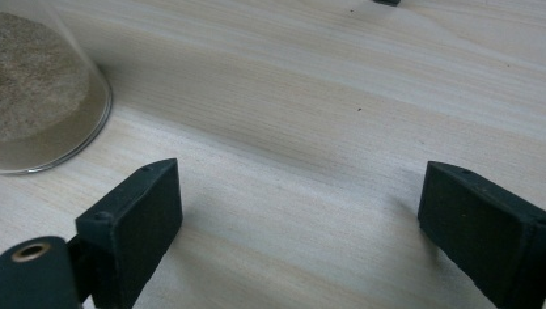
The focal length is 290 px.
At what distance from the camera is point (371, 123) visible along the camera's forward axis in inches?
4.74

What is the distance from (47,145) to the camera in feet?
0.335

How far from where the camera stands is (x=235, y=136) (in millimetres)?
117

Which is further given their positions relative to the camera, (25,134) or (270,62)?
(270,62)

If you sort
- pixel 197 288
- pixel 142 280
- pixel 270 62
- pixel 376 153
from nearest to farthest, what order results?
pixel 142 280 → pixel 197 288 → pixel 376 153 → pixel 270 62

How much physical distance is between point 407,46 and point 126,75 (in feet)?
0.455

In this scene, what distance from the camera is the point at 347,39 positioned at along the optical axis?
0.476 ft

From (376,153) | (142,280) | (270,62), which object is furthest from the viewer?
(270,62)

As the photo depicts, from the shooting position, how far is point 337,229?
99 mm

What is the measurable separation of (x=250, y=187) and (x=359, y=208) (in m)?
0.040

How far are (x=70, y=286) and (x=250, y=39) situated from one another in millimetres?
129

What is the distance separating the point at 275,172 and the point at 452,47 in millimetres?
113

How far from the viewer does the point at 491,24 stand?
150mm

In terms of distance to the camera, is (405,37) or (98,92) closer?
(98,92)

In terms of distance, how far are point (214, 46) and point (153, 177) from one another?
0.092 m

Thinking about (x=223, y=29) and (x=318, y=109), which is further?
(x=223, y=29)

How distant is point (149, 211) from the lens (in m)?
0.068

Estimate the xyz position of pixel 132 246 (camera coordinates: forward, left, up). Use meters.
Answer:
(0.062, 0.030, -0.020)

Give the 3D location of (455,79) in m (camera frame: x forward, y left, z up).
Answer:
(0.132, -0.085, 0.035)

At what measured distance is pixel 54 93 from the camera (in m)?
0.094

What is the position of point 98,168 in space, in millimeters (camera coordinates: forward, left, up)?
(111, 68, -5)

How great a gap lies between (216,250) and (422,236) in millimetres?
71

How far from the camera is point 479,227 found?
64 millimetres
